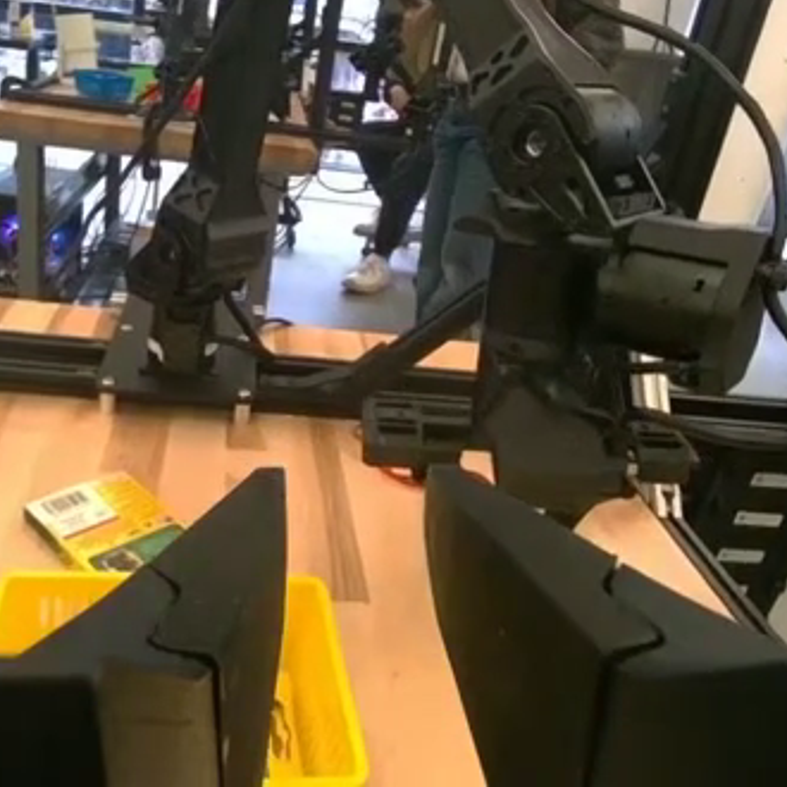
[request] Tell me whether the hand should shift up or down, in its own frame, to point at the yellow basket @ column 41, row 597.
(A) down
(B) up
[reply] A
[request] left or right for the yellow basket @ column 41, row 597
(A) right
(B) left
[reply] B
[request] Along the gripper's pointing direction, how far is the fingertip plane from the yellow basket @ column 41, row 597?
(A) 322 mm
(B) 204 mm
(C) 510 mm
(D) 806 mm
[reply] B
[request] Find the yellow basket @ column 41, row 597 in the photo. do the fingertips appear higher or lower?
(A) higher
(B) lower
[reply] A
